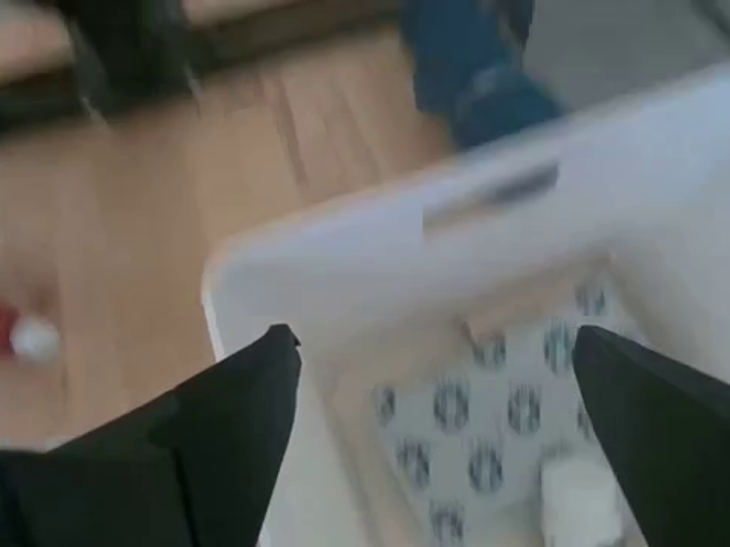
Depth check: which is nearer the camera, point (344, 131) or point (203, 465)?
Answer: point (203, 465)
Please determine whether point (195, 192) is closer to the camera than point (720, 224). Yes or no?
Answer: no
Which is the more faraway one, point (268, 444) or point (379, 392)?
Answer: point (379, 392)
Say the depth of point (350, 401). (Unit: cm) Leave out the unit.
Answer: 39.7
